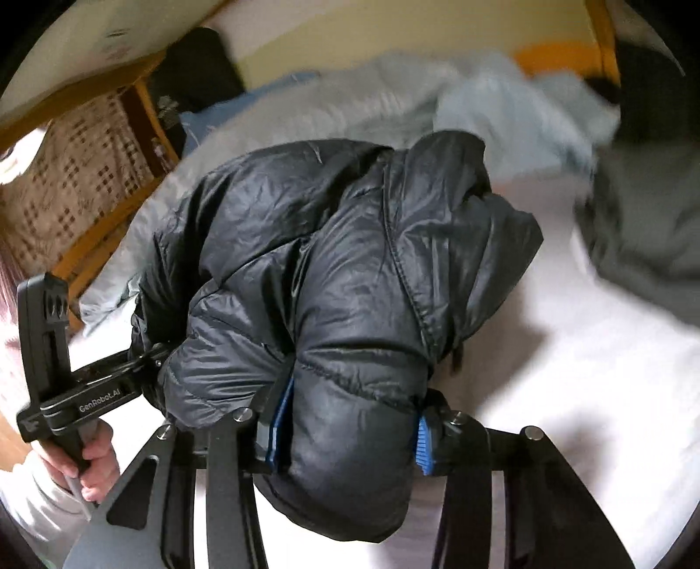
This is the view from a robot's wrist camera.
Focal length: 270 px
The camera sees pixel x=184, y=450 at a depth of 0.063 m.
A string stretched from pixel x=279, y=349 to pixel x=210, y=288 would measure 0.059 m.
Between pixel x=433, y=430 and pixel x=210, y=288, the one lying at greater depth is pixel x=210, y=288.
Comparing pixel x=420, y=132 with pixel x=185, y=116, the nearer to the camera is pixel x=420, y=132.
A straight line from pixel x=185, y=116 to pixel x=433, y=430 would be 1.348 m long.
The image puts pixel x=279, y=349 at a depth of 0.118 m.
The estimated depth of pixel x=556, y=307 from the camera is 0.161 m.
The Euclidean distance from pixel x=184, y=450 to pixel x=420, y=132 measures 0.640 m.
